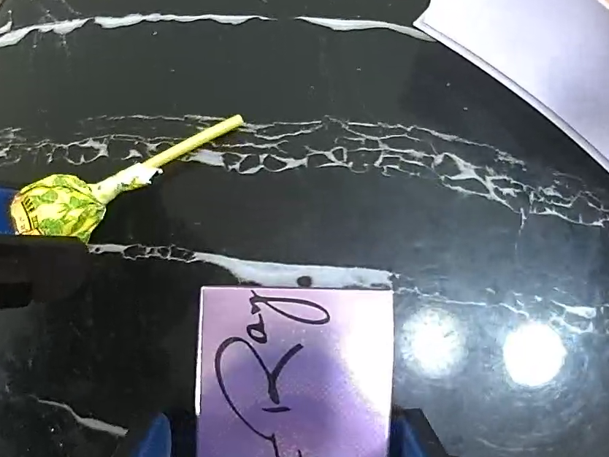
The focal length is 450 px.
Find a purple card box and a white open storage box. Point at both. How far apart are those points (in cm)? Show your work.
Purple card box: pixel (291, 442), depth ≈ 10.6 cm
White open storage box: pixel (547, 40), depth ≈ 10.3 cm
Difference in the image plane ≈ 13.8 cm
Depth difference = 10.6 − 10.3 = 0.3 cm
Straight-line distance = √(difference in the image plane² + depth difference²) = √(13.8² + 0.3²) = 13.8 cm
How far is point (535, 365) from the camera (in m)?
0.122
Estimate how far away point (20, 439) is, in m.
0.127
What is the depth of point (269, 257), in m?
0.131
